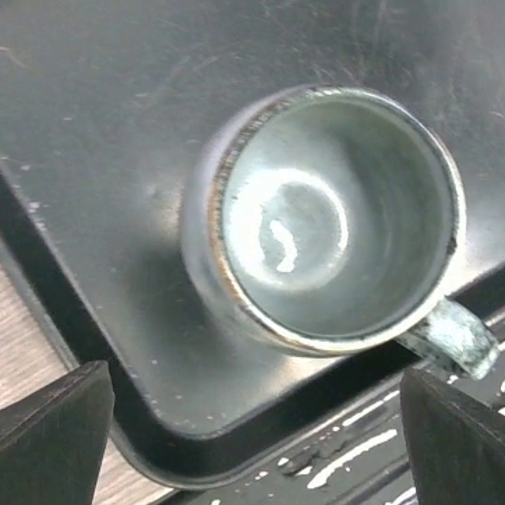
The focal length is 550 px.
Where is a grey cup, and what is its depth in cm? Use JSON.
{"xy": [322, 207], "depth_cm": 24.1}
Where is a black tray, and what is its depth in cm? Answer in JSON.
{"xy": [64, 102], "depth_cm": 22.9}
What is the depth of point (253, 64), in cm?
23.9
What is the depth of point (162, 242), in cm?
24.1
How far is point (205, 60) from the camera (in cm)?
23.6
